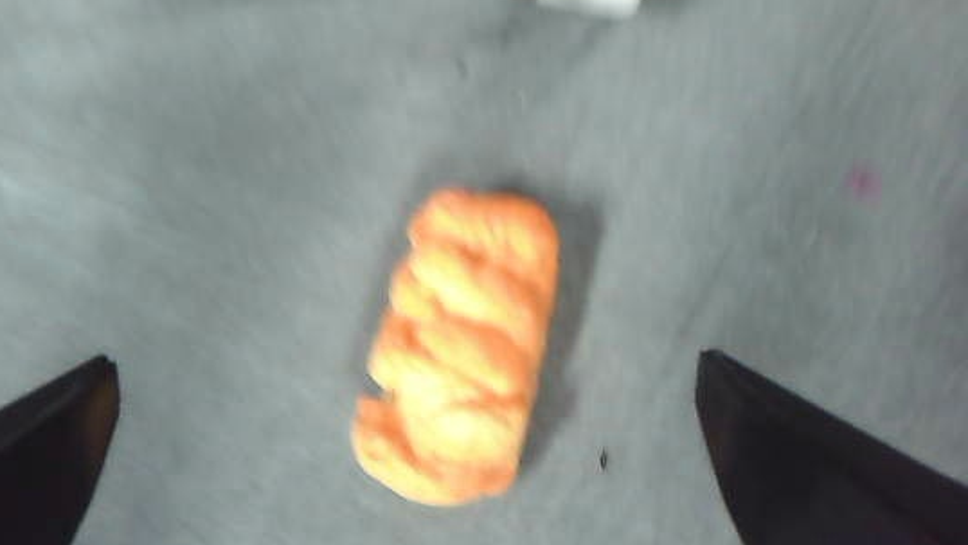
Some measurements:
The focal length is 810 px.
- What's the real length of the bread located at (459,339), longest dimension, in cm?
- Estimated 10.8cm.
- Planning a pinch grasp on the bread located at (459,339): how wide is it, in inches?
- Maybe 2.3in.
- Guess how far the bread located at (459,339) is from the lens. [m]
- About 0.274m from the camera.
